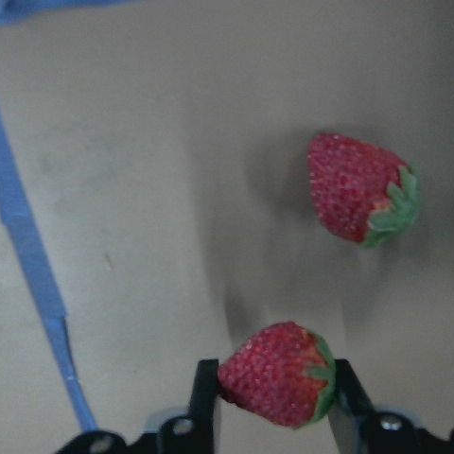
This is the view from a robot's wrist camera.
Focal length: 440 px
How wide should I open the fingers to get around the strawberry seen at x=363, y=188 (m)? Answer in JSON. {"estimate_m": 0.03}
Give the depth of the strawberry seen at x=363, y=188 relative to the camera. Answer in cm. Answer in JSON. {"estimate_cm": 13}
